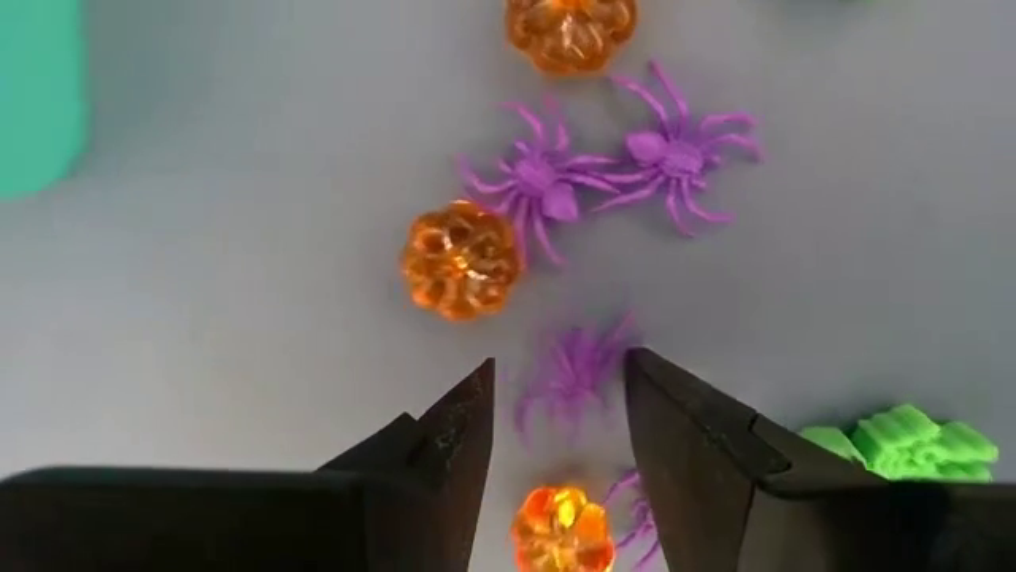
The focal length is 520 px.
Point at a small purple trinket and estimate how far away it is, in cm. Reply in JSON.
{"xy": [580, 364], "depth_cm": 10.5}
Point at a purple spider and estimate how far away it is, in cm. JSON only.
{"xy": [675, 151], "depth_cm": 9.1}
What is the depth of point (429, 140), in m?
0.10
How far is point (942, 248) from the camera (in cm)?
9.2
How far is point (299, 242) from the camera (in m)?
0.10
